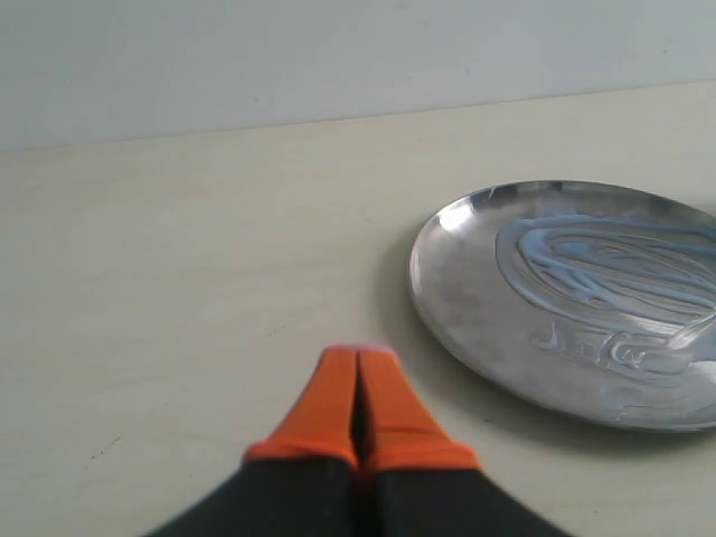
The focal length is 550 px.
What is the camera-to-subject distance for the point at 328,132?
628mm

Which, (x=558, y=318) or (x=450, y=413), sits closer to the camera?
(x=450, y=413)

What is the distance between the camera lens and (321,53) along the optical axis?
60.8 cm

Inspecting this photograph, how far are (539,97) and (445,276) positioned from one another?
0.377 metres

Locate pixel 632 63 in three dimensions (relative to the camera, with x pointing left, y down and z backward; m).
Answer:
(-0.334, -0.218, -0.671)

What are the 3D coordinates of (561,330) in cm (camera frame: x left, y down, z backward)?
(-13.2, 5.6, -35.6)

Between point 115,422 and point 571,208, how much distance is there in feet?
1.229

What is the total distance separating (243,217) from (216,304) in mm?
115

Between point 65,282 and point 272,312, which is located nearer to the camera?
point 272,312

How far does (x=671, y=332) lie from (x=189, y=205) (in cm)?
39.7

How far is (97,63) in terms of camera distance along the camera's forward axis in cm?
57.8

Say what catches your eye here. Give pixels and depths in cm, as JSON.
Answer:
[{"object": "plate", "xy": [465, 280], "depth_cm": 40.1}, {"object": "soap", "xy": [610, 263], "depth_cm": 41.0}]

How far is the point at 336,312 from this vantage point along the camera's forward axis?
0.382 meters

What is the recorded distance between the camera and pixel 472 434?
30.0cm

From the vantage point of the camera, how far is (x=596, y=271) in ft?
1.324

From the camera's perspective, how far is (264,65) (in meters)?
0.606

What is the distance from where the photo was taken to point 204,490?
0.281 metres

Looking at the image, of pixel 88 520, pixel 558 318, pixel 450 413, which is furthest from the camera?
pixel 558 318
